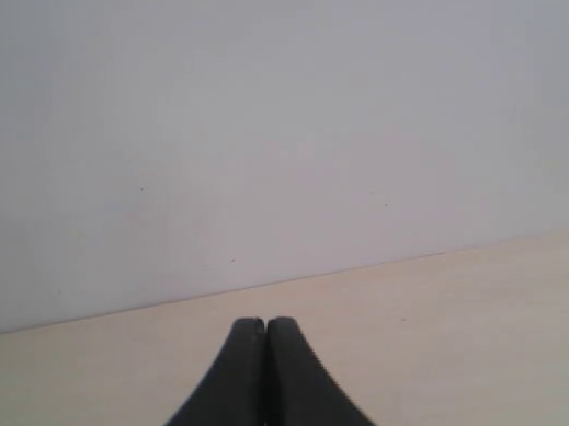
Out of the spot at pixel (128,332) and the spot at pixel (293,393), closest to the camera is the spot at pixel (293,393).
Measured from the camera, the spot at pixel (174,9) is 59.5cm away.
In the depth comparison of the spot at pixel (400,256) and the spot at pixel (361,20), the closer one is the spot at pixel (361,20).
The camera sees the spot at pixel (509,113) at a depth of 65.0cm.
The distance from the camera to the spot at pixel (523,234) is 71.3cm.
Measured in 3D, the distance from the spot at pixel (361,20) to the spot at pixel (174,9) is 20.7cm.
